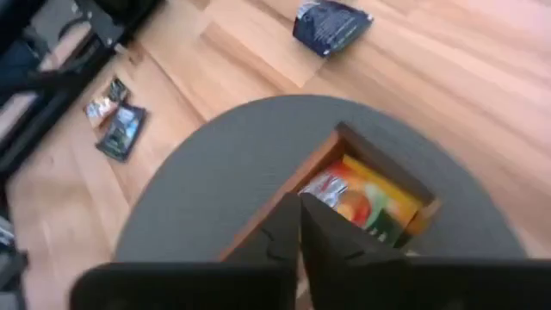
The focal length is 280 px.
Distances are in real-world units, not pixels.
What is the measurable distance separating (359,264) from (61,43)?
675 millimetres

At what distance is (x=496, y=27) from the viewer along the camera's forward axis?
0.713ft

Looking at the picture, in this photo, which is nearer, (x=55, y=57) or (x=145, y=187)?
(x=145, y=187)

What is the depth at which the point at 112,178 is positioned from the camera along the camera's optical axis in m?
0.356

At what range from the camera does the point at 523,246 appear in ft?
0.569

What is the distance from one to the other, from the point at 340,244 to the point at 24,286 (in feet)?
1.583

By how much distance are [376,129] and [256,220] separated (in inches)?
4.86

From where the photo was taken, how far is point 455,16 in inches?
9.20

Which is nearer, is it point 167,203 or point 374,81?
point 374,81

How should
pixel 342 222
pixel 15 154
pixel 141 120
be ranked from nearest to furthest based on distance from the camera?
pixel 342 222
pixel 141 120
pixel 15 154

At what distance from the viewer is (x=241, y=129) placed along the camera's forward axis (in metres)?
0.290

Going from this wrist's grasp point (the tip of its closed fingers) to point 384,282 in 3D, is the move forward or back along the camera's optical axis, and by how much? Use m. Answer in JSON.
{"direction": "back", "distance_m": 0.066}

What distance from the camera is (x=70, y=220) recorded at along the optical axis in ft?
1.207

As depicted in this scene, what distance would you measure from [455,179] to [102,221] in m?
0.374

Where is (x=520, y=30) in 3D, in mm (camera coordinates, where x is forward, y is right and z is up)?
(210, 188, 96)

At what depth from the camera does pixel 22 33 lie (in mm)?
600

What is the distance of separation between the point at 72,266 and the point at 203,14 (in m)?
0.364

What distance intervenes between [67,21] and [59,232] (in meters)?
0.419

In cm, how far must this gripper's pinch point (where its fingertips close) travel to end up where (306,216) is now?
2.2

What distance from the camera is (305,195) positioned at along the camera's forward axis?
103 millimetres

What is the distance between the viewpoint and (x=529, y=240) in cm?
17.3

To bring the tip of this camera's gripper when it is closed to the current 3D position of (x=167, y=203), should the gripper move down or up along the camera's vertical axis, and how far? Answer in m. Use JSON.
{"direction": "down", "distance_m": 0.033}

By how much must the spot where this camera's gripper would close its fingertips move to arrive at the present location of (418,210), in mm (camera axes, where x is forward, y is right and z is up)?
(33, 64, -9)

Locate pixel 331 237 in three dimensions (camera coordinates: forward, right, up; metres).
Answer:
(0.069, 0.015, -0.020)

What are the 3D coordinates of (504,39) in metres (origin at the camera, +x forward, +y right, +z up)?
(0.213, 0.178, 0.091)

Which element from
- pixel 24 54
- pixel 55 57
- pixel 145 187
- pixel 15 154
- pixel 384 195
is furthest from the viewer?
pixel 24 54
